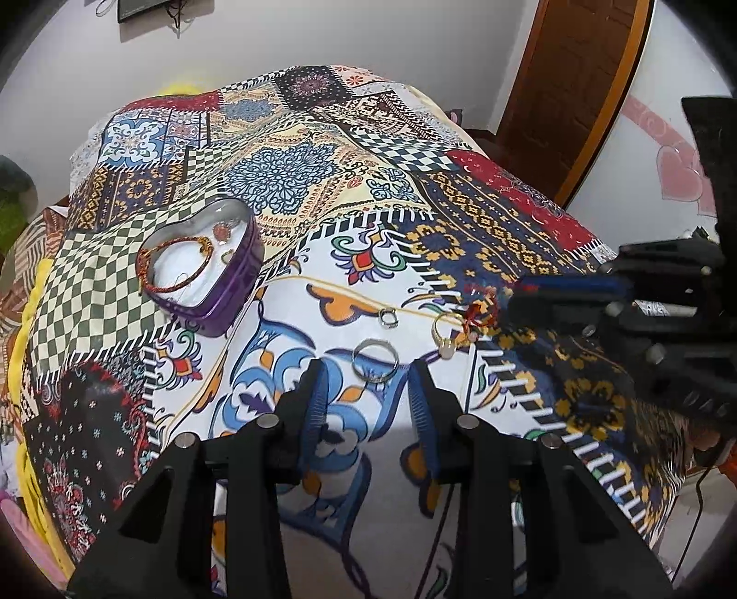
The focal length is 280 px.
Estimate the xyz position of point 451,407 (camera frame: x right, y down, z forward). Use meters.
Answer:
(0.028, 0.037, 0.088)

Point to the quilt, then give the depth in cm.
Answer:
[484,221], 23.3 cm

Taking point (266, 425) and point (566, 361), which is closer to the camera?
point (266, 425)

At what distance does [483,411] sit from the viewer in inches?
4.26

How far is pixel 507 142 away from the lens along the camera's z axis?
1.680 m

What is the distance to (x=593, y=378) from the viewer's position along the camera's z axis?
114mm

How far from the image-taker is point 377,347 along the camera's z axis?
5.21 inches

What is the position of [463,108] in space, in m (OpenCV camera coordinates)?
(0.649, -1.308, 1.570)

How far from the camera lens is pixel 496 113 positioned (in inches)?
65.05

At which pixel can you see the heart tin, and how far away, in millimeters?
[206, 274], 163 millimeters

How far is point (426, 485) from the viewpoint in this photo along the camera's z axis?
0.275 feet

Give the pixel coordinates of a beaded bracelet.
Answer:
[177,262]

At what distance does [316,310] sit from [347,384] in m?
0.043

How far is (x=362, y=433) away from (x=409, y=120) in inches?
21.65

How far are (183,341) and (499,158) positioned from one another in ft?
7.263

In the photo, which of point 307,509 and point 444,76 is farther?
point 444,76

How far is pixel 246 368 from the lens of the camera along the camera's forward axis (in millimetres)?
126

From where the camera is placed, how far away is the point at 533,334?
0.136 meters

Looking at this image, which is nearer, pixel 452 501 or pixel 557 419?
pixel 452 501

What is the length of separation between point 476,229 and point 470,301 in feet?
0.322
